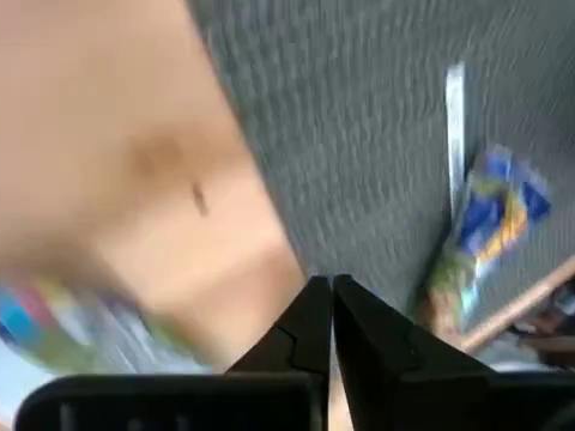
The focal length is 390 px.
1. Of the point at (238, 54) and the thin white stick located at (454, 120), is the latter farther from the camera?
Yes.
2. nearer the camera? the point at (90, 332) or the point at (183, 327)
The point at (90, 332).
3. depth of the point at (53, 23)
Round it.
0.10 m.
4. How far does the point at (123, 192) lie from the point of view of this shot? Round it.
0.13 m.
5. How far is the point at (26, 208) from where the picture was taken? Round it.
0.12 m.
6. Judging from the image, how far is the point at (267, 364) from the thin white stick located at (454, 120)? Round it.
0.15 m.
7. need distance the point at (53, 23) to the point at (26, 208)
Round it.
0.05 m.
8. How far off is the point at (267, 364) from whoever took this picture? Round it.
0.06 m.
